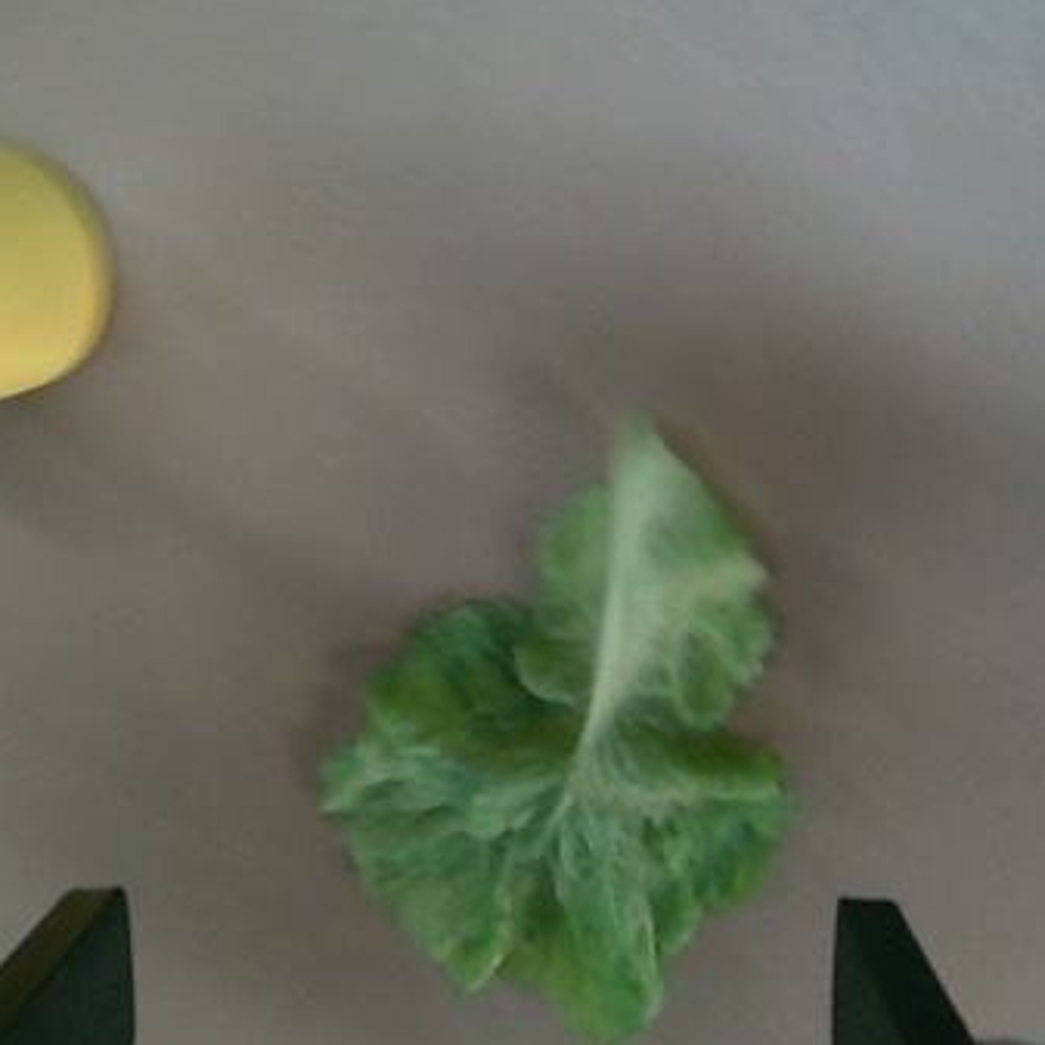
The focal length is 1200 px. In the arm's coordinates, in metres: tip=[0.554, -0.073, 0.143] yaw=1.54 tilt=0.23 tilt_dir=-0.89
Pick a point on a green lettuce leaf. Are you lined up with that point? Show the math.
Green lettuce leaf: pixel (547, 801)
Spot straight below the gripper: (609, 614)
Offset right in the image ~ -0.017 m
Offset up in the image ~ -0.055 m
Image right, in the arm's axes = (cos(yaw), sin(yaw)) = (cos(1.54), sin(1.54)) = (0.031, 1.000)
Image up, in the arm's axes = (-sin(yaw), cos(yaw)) = (-1.000, 0.031)
Move = offset right * image right + offset up * image up = -0.017 * (0.031, 1.000) + (-0.055) * (-1.000, 0.031) = (0.054, -0.019) m
Goal = tip + move = (0.554, -0.073) + (0.054, -0.019) = (0.608, -0.092) m
Length of the move = sqrt(0.054**2 + (-0.019)**2) = 0.057 m
Lined up (within 0.02 m)? 0.057 >= 0.02, so no
